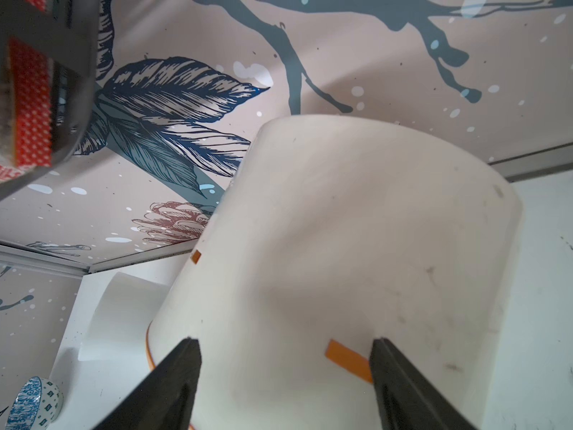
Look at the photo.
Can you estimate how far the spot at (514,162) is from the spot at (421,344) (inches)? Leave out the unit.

13.6

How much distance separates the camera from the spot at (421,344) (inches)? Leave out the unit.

4.2

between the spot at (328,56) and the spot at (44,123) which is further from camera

spot at (328,56)

